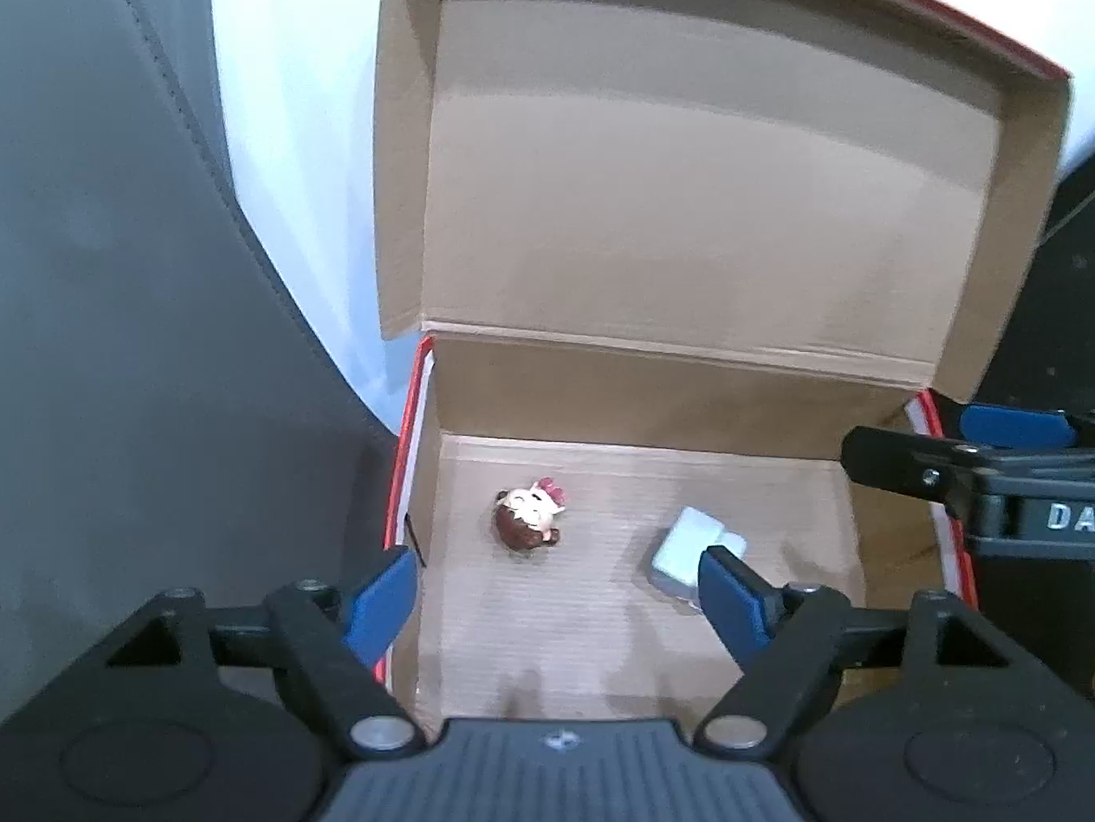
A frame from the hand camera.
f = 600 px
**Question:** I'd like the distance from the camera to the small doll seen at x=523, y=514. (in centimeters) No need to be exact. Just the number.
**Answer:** 34

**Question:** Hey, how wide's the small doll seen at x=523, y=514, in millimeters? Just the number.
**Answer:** 43

